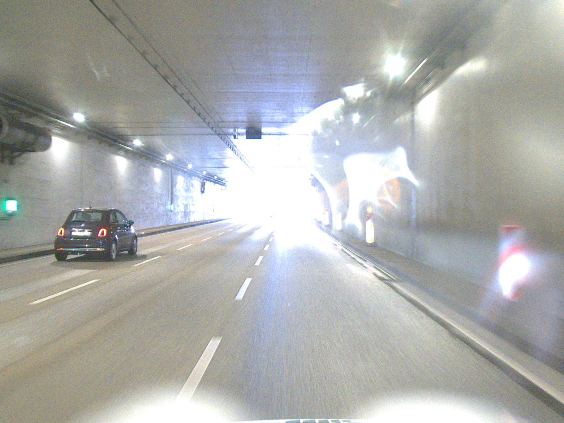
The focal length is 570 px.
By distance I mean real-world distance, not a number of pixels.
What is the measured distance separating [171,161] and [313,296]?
3486cm

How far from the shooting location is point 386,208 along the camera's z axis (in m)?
20.8

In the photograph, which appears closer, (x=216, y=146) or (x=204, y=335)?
(x=204, y=335)

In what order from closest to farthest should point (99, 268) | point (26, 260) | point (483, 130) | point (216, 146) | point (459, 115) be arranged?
point (483, 130) → point (459, 115) → point (99, 268) → point (26, 260) → point (216, 146)

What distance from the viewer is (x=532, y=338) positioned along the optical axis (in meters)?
6.17

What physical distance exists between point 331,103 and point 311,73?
4.56 metres

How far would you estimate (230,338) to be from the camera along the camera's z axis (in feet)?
22.1

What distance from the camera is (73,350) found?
6.15 m

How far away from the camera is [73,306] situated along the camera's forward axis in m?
8.76

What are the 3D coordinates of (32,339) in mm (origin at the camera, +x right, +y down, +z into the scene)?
(-2844, 1395, 6614)

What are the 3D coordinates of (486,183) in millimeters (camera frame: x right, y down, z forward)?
(3751, -485, 10333)

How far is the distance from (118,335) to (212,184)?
60.9 meters

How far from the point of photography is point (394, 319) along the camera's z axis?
26.3 ft

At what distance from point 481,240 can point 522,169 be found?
2.23 m

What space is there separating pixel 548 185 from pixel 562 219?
1.94 ft

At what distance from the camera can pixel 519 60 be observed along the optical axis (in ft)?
28.7

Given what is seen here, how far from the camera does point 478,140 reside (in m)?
10.6

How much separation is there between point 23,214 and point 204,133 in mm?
11248

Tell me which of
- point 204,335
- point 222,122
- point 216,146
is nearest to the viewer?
point 204,335

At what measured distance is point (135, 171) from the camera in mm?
33624

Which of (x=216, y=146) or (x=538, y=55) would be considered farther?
(x=216, y=146)

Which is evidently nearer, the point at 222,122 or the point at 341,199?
the point at 222,122

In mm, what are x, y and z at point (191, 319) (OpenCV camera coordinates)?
(-1251, 1430, 7983)
